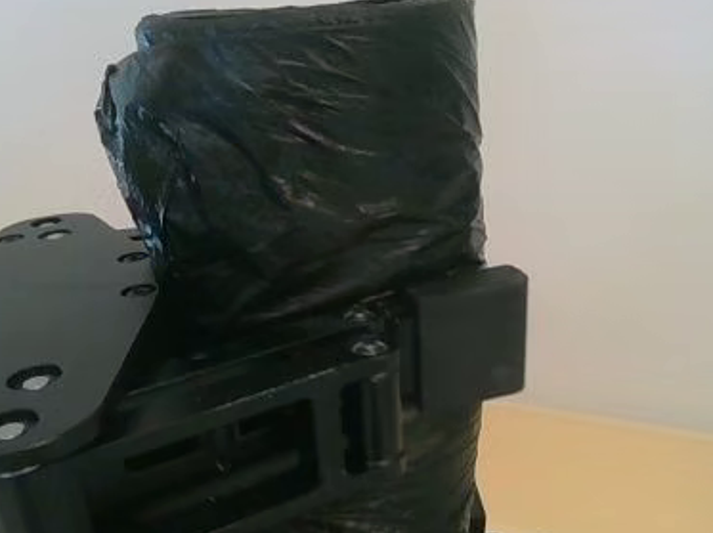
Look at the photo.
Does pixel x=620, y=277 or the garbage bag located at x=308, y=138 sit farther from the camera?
Pixel x=620, y=277 is more distant.
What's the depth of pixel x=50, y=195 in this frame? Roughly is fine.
Looks like 51 centimetres.
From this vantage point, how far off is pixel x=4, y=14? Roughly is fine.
Its depth is about 48 centimetres.
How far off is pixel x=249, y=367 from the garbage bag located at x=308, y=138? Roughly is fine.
Approximately 3 centimetres.
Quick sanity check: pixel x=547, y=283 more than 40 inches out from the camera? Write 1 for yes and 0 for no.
0
